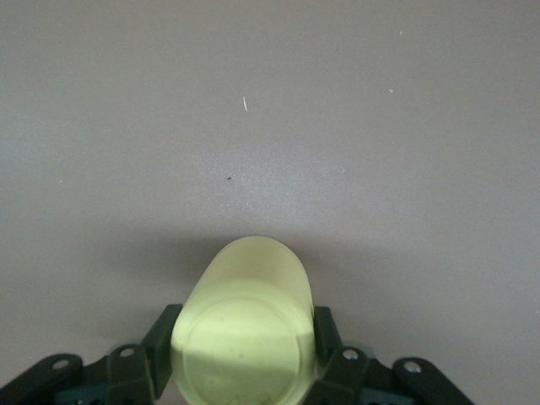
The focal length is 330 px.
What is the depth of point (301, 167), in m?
0.210
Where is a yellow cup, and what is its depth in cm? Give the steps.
Position in the image: (242, 341)
Opposite edges: (176, 320), (312, 320)
Apparent size = 312 − 176 = 136 px
Actual size ≈ 5.3 cm
Depth = focal length × actual size / apparent size = 330 × 5.3 / 136 = 12.9 cm
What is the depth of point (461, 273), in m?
0.206
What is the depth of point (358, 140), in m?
0.210
